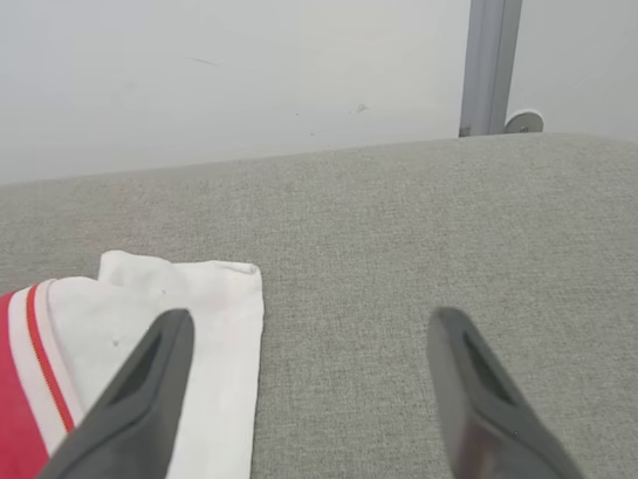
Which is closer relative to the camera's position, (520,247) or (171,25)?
(520,247)

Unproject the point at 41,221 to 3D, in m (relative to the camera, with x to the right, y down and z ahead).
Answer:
(-0.186, -0.012, 0.384)

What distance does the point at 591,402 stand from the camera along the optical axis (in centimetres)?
26.3

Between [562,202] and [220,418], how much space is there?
10.05 inches

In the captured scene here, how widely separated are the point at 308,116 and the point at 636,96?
15.62 inches

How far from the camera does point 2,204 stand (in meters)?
0.41

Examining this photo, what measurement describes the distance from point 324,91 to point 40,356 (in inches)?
16.06

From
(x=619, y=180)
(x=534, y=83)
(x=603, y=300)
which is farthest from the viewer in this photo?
(x=534, y=83)

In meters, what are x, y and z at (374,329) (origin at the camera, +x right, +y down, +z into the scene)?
(0.028, 0.045, 0.295)

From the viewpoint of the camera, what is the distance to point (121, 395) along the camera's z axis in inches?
3.31

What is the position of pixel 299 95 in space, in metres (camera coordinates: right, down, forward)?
(-0.019, -0.141, 0.566)

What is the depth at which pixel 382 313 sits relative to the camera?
304 mm

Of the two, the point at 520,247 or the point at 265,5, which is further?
the point at 265,5

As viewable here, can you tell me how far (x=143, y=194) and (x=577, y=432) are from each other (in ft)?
0.98

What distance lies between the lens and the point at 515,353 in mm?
282

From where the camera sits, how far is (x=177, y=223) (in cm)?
37.0

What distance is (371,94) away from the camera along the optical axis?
22.63 inches

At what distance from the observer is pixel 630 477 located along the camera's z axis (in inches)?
9.38

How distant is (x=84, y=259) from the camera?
1.134ft

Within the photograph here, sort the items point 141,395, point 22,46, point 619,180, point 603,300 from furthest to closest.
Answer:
point 22,46 > point 619,180 > point 603,300 > point 141,395

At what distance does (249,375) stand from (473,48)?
1.442 ft

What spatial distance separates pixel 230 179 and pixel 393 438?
0.23m

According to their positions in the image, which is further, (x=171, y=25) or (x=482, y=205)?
(x=171, y=25)
